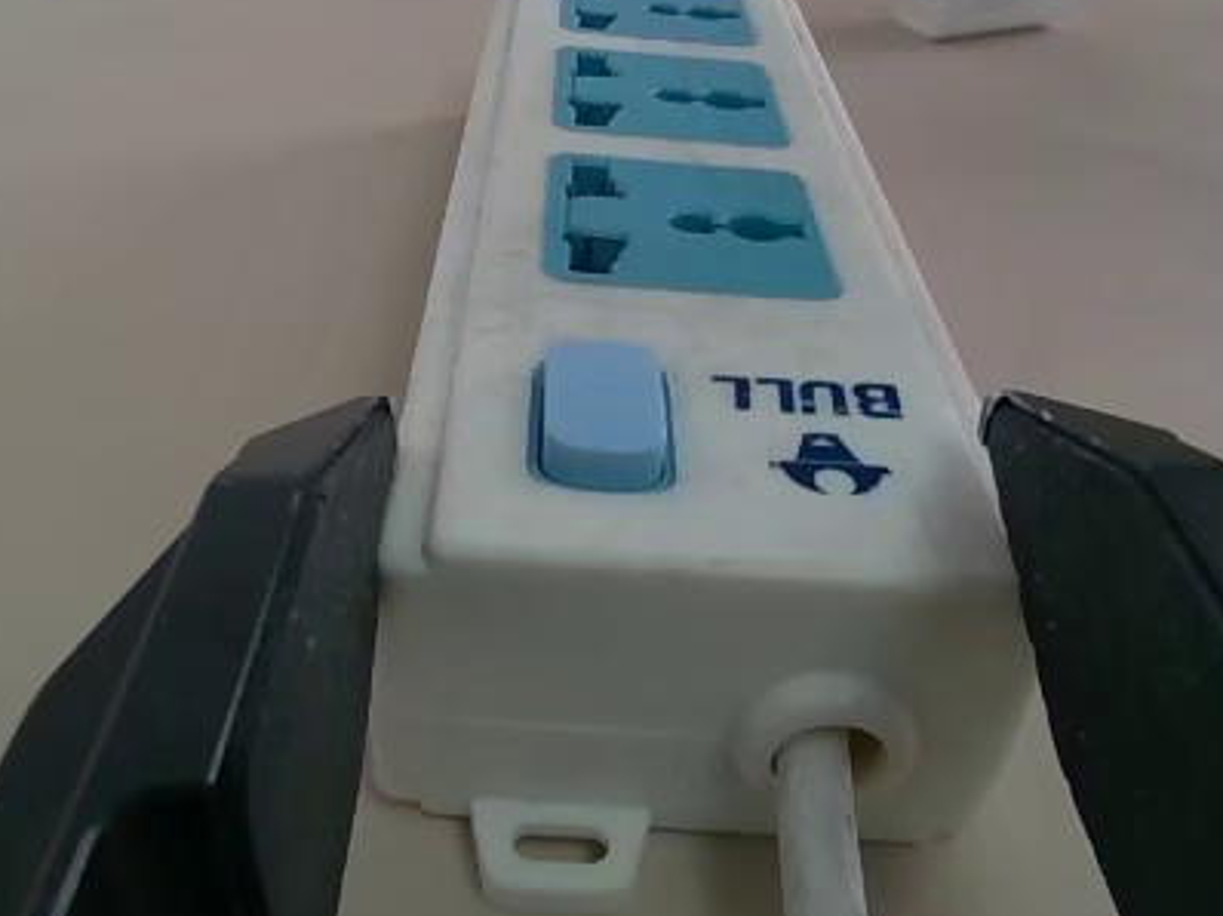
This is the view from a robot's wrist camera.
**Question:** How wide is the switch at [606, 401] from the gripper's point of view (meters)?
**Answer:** 0.012 meters.

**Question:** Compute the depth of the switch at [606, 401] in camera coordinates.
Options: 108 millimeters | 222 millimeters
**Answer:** 108 millimeters

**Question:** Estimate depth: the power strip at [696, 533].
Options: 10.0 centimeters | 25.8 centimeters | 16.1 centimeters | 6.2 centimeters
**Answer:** 10.0 centimeters

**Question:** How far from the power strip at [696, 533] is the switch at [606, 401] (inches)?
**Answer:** 0.6 inches.

